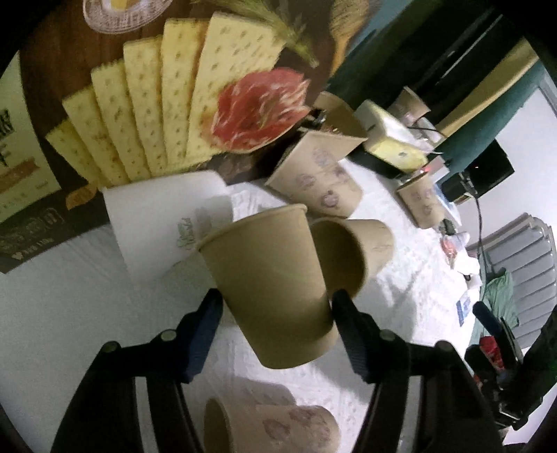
Is the plain brown paper cup located at (272, 289)'s width bigger than 2cm?
Options: Yes | No
Answer: Yes
Report the depth value at the white cup located at (167, 220).
Options: 19.5cm | 11.1cm | 6.4cm
Answer: 11.1cm
